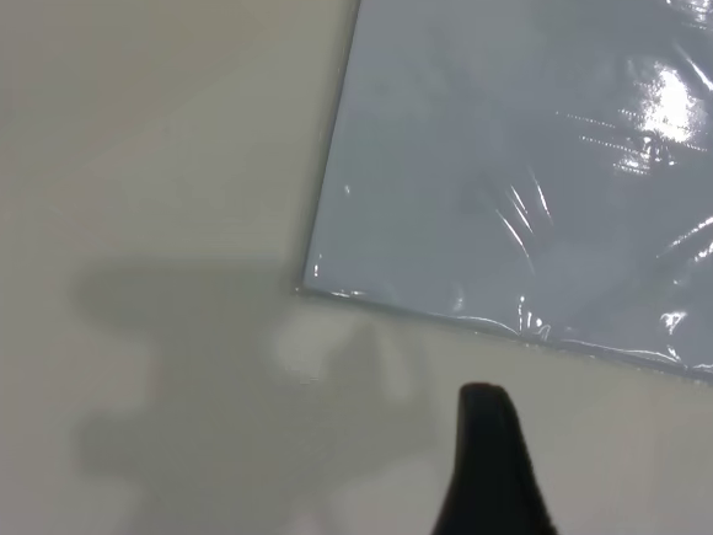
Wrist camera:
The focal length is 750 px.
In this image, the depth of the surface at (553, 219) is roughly 38 centimeters.
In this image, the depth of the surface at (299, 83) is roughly 37 centimeters.
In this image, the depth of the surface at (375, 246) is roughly 36 centimeters.
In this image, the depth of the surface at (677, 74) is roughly 40 centimeters.
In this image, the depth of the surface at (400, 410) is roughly 36 centimeters.
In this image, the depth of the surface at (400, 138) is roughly 37 centimeters.
